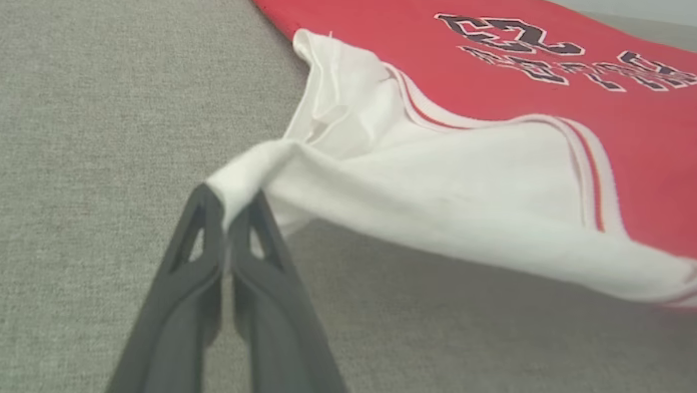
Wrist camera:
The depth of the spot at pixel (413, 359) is 19.3 centimeters.
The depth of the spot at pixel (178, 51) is 27.3 centimeters.
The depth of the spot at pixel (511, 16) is 42.0 centimeters.
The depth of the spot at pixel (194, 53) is 27.6 centimeters.
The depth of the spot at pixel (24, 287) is 15.9 centimeters.
